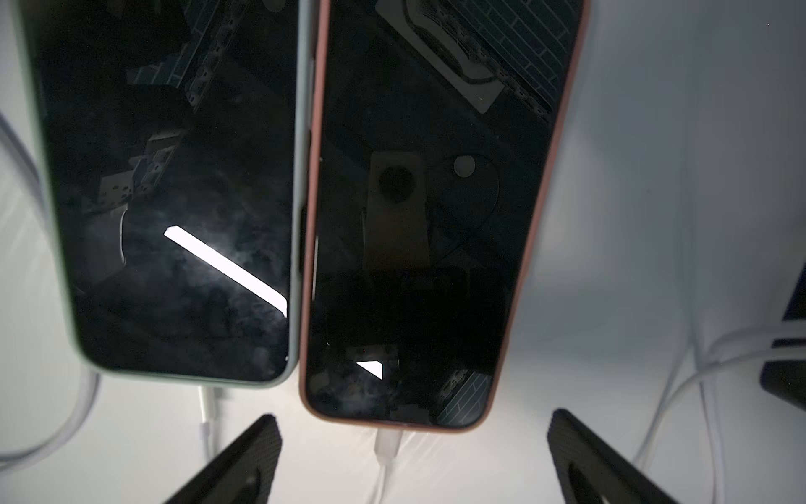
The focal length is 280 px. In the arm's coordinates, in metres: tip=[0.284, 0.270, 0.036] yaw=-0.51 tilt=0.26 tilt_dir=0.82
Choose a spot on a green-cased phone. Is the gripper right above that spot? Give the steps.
Green-cased phone: at (174, 196)
Going straight down, the gripper lands at: (403, 389)
Error right in the image ≈ -0.073 m
Error up in the image ≈ 0.068 m
Image right, in the arm's axes = (cos(yaw), sin(yaw)) = (cos(-0.51), sin(-0.51)) = (0.873, -0.488)
Image up, in the arm's axes = (-sin(yaw), cos(yaw)) = (0.488, 0.873)
Move = error right × image right + error up × image up = -0.073 × (0.873, -0.488) + 0.068 × (0.488, 0.873) = (-0.031, 0.095) m
Target = tip + move = (0.284, 0.270) + (-0.031, 0.095) = (0.253, 0.365) m
Distance to move = √((-0.031)² + 0.095²) = 0.100 m
Lined up (within 0.02 m)? 0.100 ≥ 0.02, so no
